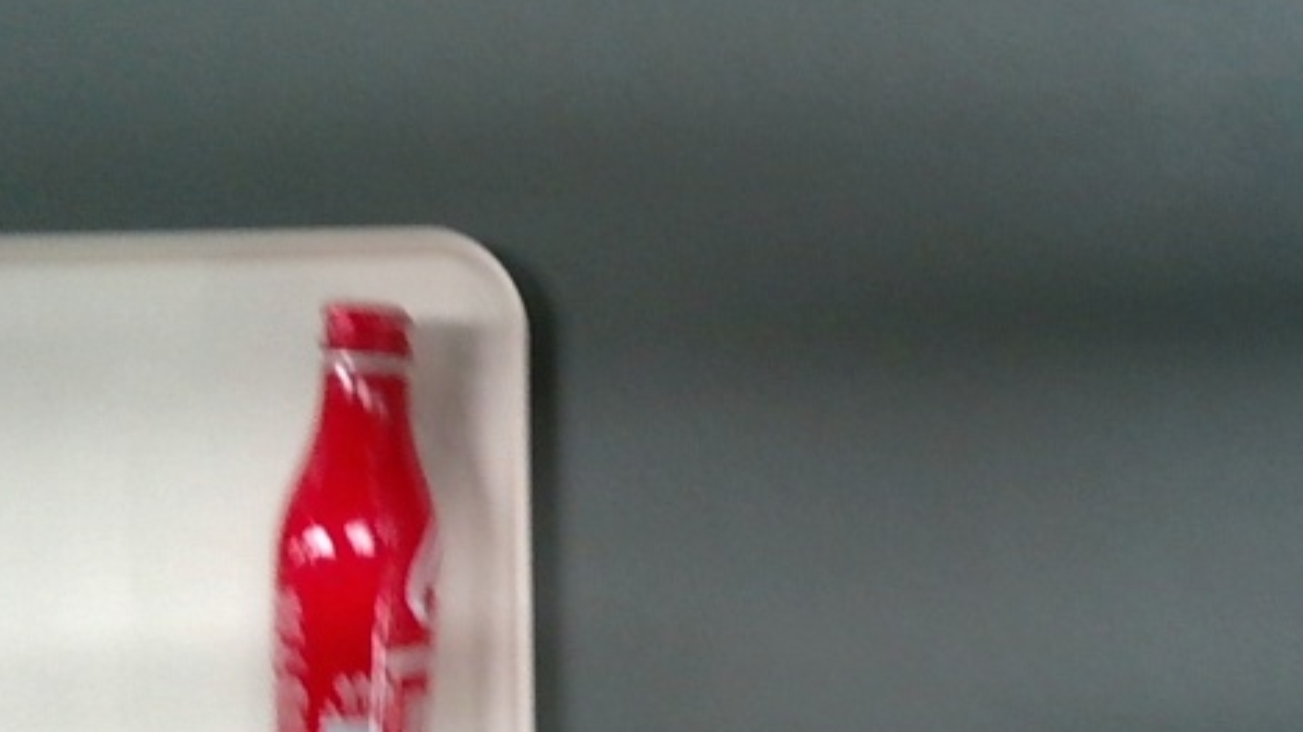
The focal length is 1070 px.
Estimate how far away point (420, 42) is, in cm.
39.1
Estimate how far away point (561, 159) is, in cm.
38.9
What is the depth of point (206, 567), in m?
0.393
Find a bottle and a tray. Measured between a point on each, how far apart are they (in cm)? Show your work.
Bottle: pixel (359, 542), depth ≈ 35.4 cm
Tray: pixel (98, 400), depth ≈ 39.4 cm
Gap across the image ≈ 12.4 cm
Depth gap = 39.4 - 35.4 = 4.0 cm
Distance = √(gap across the image² + depth gap²) = √(12.4² + 4.0²) = 13.0 cm
